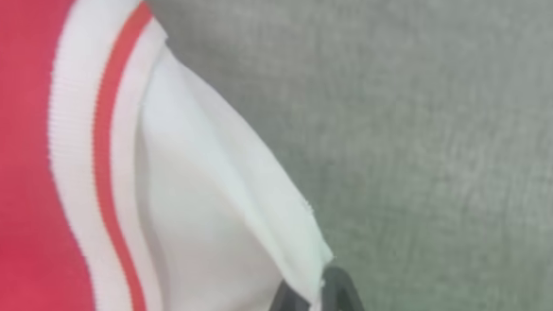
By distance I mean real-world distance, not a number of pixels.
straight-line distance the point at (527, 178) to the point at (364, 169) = 6 centimetres
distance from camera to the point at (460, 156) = 17 centimetres
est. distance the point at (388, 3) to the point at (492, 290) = 12 centimetres
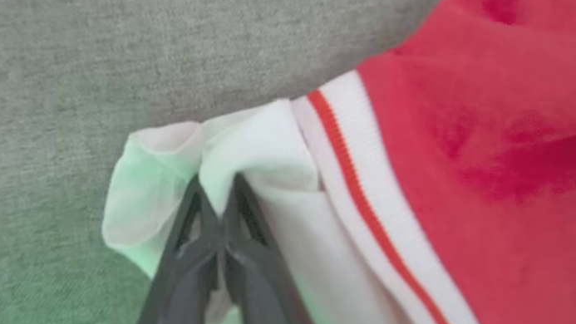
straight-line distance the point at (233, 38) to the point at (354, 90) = 4 centimetres
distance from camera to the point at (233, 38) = 11 centimetres
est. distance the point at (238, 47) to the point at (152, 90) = 3 centimetres
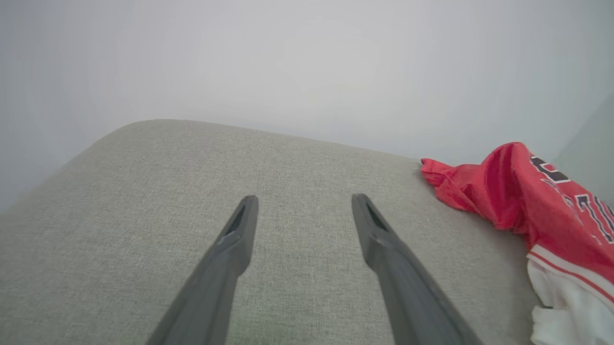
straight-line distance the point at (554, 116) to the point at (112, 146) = 88 centimetres
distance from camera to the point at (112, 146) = 32 centimetres
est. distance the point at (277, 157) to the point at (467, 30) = 43 centimetres
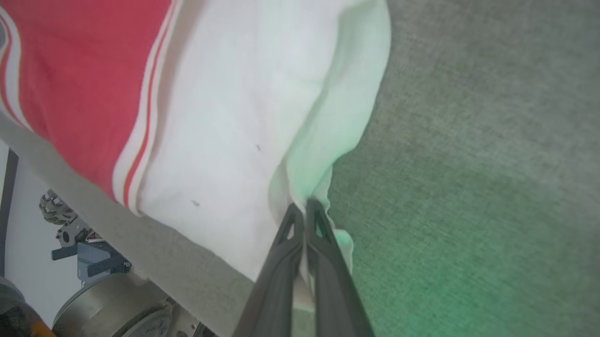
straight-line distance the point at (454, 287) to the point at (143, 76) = 18 centimetres
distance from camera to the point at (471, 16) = 8 centimetres
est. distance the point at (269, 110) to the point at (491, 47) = 9 centimetres
